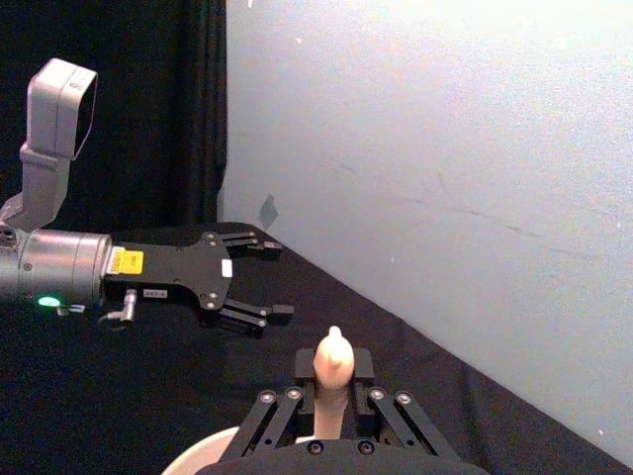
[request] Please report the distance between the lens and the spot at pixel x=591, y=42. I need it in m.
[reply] ~0.341 m
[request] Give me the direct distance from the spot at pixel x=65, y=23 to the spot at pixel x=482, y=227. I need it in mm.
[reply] ~824 mm
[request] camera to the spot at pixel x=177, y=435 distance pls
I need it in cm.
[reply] ~31.9 cm
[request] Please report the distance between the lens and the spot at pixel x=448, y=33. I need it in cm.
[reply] ~44.6 cm
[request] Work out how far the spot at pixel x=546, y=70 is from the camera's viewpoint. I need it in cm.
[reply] ~37.2 cm
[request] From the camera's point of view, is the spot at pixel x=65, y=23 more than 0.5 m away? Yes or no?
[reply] Yes
